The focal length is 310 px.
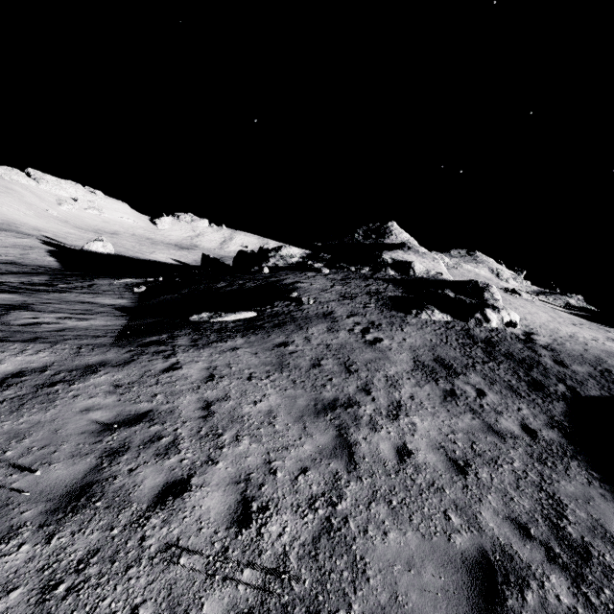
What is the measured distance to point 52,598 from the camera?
292cm

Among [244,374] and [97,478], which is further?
[244,374]

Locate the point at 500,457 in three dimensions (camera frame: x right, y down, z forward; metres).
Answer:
(4.05, 3.15, 6.43)

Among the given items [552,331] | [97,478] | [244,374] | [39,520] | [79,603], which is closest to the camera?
[79,603]

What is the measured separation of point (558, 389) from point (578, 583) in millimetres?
8673

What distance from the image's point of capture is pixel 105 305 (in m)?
15.7

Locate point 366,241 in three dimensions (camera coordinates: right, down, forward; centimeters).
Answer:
(934, -1024, 4784)

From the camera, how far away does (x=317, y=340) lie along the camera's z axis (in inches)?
476

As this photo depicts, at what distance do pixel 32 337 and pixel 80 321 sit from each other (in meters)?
2.79

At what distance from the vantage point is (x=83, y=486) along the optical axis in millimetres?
4102

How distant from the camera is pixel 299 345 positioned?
11.3 m

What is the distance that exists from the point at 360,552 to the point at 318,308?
13432mm

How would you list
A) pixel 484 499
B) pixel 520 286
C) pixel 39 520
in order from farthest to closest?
pixel 520 286, pixel 484 499, pixel 39 520

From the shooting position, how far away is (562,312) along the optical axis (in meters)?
33.8

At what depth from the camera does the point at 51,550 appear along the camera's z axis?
329cm

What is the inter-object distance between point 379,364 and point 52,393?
872 centimetres

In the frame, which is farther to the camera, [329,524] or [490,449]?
[490,449]

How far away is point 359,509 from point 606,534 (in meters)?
3.92

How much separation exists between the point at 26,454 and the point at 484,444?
8.41 m

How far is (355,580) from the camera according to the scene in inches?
139

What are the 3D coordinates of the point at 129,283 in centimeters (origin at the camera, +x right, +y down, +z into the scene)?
(-1313, -174, 2278)

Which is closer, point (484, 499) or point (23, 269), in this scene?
point (484, 499)

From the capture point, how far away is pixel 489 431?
741 cm
